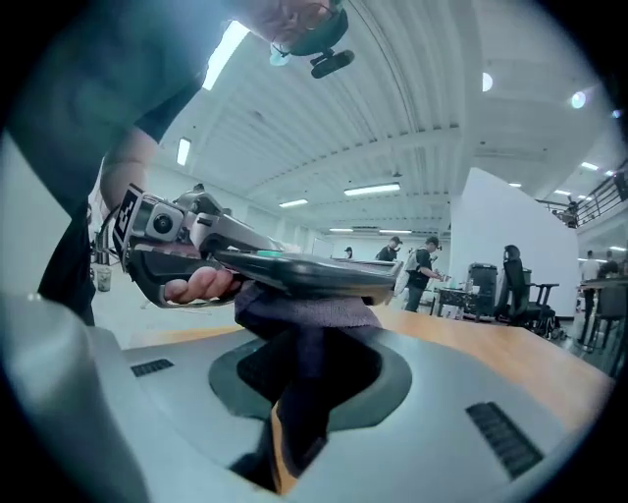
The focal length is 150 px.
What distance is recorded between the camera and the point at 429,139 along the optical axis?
139.4 cm

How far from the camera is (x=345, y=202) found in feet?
14.360

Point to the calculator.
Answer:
(303, 272)

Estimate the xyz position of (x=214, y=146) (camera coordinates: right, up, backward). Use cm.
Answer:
(-207.3, 212.2, -238.8)

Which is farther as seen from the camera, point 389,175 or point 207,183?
point 207,183

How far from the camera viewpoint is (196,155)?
8.548ft

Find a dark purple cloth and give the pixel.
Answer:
(299, 335)

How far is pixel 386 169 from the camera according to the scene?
2519 millimetres

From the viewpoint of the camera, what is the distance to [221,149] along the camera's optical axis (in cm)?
250.3

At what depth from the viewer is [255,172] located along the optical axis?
339.7cm

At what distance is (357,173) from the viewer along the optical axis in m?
2.876

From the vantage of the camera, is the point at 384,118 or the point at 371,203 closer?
the point at 384,118

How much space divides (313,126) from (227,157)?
2.191m

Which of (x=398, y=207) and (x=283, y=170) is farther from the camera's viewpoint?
(x=398, y=207)

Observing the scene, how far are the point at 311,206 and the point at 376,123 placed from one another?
3599mm

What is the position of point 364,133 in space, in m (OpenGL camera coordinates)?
(0.756, 1.719, -1.817)

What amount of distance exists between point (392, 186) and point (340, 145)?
3.955 feet

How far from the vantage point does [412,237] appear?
471.6cm

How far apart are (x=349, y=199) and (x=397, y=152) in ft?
7.268
